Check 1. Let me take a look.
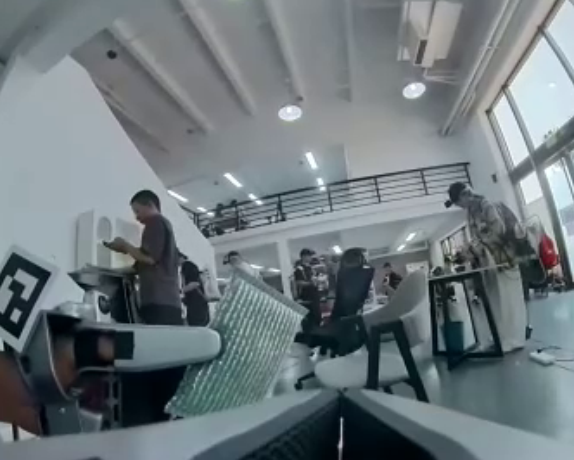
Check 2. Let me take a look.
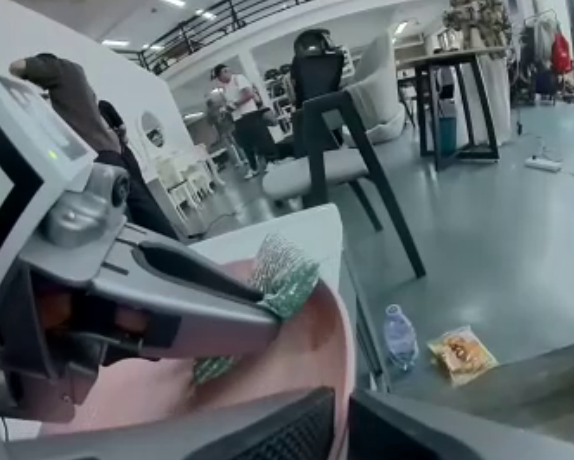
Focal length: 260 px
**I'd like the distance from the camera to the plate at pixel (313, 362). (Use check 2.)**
13 cm

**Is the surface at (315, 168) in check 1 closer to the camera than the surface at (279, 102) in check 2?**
no

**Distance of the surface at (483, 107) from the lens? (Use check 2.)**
133 cm

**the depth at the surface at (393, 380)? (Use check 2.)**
53 cm

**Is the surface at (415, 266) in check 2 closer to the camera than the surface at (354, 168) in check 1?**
yes

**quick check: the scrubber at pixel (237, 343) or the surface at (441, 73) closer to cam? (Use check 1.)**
the scrubber at pixel (237, 343)

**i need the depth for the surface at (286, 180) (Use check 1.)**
669 cm

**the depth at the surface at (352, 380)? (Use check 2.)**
10 cm

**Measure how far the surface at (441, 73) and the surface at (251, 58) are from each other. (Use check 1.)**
414 cm

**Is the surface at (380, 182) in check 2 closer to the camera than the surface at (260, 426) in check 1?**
no

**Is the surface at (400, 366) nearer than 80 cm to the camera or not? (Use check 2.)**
yes

